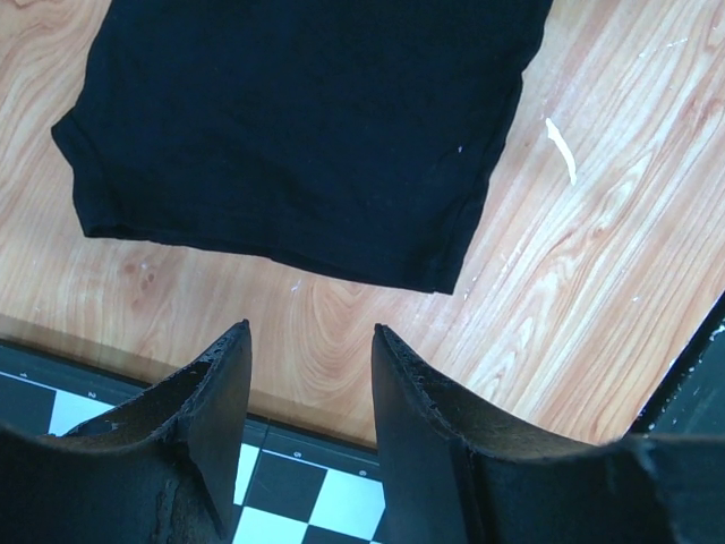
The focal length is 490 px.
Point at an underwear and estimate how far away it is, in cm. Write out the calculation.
Position in the image: (303, 126)
Edges: (86, 79), (503, 149)
Apparent span = √((503 − 86)² + (149 − 79)²) = 423 px
Real span ≈ 18.6 cm
Depth = focal length × real span / apparent span = 490 × 18.6 / 423 = 21.5 cm
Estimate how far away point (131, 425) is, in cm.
7.5
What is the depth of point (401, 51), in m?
0.212
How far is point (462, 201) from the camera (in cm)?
22.7
